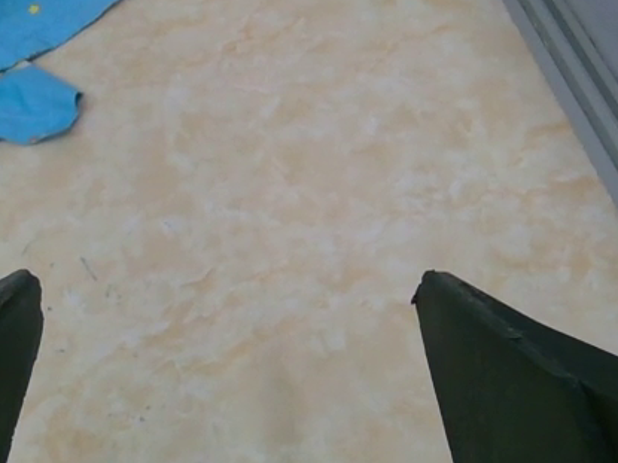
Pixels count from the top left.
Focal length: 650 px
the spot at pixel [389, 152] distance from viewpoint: 49.2 centimeters
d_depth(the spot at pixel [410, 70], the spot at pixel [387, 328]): 10.6 centimeters
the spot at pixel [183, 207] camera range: 48.0 centimeters
